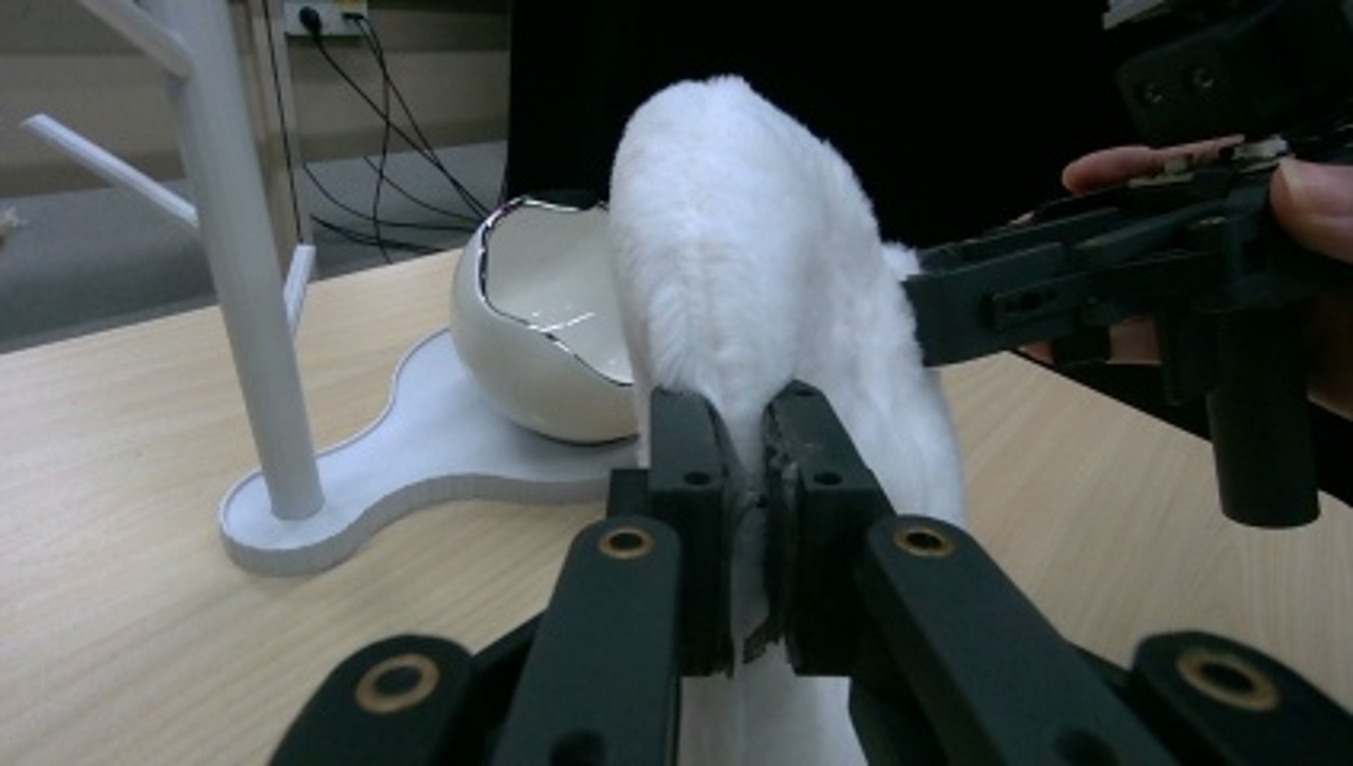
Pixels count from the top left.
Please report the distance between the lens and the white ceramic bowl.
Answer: About 12.3 in
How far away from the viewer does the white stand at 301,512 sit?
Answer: About 11.3 in
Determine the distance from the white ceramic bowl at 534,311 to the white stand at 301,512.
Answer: About 5.1 in
